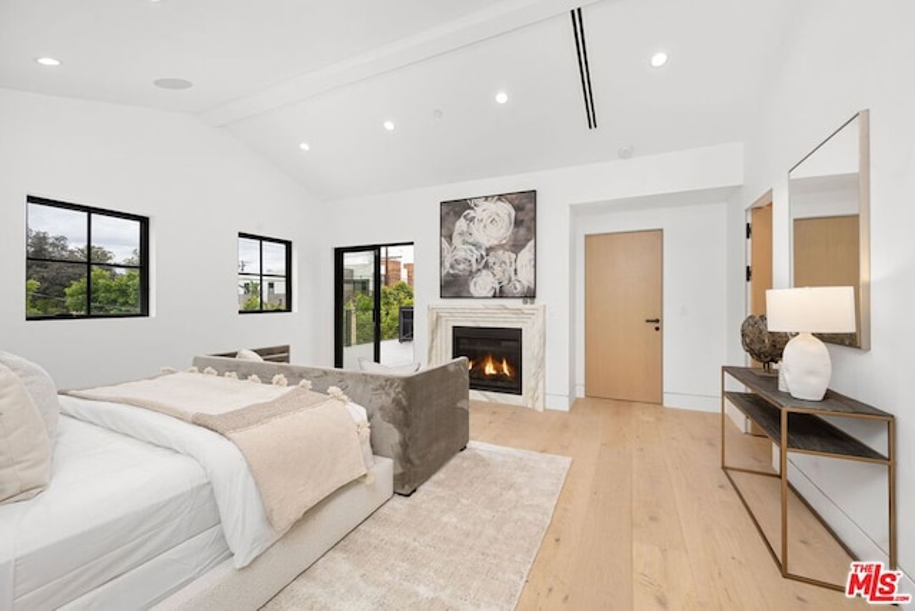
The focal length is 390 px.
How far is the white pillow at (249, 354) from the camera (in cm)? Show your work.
Opposite edges: (236, 354), (263, 358)
Real size ≈ 21.0 cm
Size in pixels = √((263 - 236)² + (358 - 354)²) = 27 px
Depth = focal length · real size / size in pixels = 390 · 21.0 / 27 = 303.3 cm
